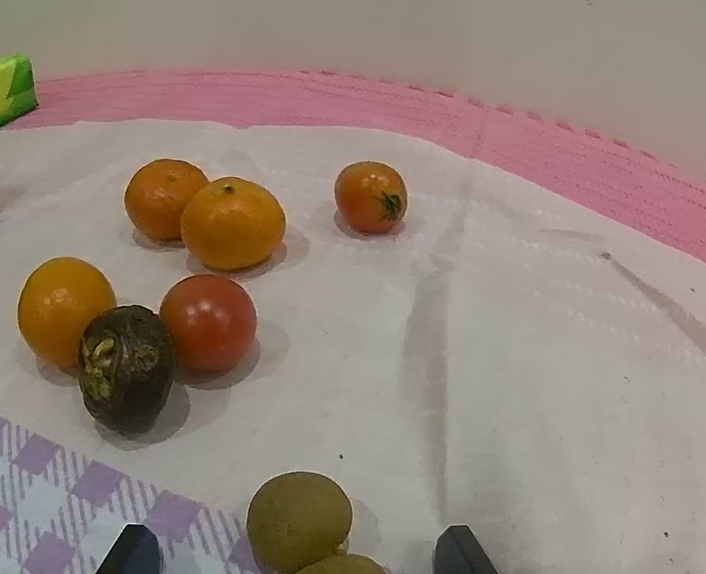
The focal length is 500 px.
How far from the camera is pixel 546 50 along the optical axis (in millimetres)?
360

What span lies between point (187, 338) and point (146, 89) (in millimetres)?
359

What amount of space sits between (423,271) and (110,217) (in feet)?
0.498

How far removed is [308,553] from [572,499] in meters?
0.081

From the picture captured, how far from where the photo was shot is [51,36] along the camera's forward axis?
446 millimetres

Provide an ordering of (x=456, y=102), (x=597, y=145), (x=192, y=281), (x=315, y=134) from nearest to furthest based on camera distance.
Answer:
1. (x=192, y=281)
2. (x=315, y=134)
3. (x=597, y=145)
4. (x=456, y=102)

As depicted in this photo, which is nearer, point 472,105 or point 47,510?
point 47,510

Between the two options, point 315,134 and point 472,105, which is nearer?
point 315,134

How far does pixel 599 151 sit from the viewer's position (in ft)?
1.147

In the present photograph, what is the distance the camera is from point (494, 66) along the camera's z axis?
0.383 meters

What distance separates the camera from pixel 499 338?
17.0 cm

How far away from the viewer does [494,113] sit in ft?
1.246

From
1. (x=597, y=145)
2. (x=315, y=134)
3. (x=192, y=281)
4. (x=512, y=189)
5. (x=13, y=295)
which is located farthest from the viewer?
(x=597, y=145)

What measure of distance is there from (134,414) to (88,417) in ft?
0.090

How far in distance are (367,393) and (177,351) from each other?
0.194 ft

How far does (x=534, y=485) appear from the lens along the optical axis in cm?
12.7

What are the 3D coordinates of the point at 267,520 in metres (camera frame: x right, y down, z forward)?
(-0.018, 0.051, 0.099)

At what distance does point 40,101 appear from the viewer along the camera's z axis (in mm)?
414

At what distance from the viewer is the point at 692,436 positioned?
147mm

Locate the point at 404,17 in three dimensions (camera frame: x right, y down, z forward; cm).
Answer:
(4.9, -23.4, 37.9)

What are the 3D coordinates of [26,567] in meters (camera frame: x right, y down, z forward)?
(-0.086, 0.070, 0.094)

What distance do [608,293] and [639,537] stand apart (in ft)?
0.363

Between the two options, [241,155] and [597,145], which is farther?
[597,145]
